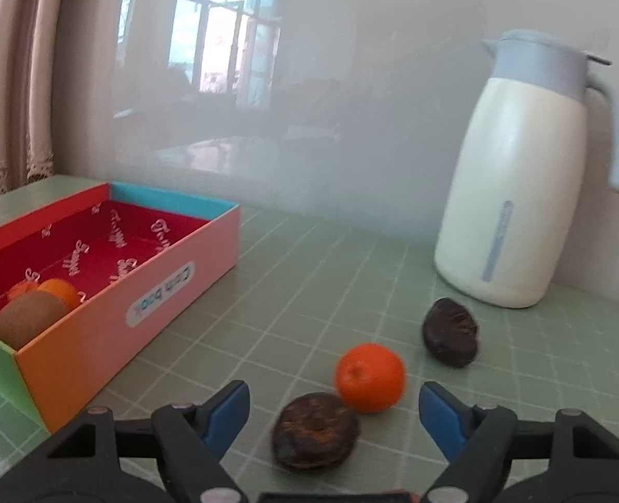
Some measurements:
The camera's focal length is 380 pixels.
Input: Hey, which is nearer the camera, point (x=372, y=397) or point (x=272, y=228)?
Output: point (x=372, y=397)
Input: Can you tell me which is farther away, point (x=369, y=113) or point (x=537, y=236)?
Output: point (x=369, y=113)
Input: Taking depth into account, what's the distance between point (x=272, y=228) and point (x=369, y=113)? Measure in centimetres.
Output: 18.6
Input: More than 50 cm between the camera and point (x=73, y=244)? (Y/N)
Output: N
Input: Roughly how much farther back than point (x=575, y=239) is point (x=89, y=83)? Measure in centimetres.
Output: 19.8
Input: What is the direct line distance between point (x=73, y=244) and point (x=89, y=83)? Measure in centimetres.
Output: 44.6
